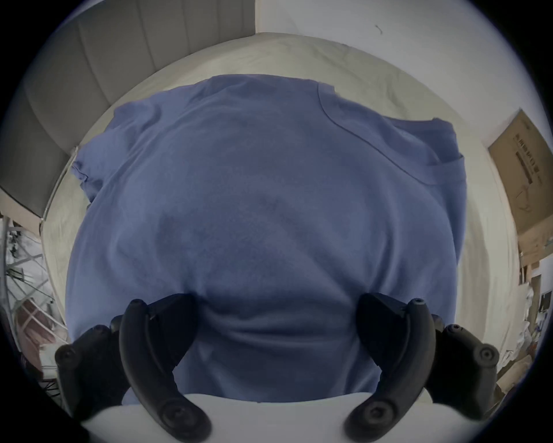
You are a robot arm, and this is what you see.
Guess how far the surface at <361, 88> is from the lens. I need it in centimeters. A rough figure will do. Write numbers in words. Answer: Fifteen centimetres.
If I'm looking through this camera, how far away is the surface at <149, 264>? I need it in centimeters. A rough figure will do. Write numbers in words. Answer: Ten centimetres.
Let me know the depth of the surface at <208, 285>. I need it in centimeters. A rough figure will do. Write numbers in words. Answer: Nine centimetres.
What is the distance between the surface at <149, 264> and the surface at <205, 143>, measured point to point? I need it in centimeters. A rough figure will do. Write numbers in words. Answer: Ten centimetres.
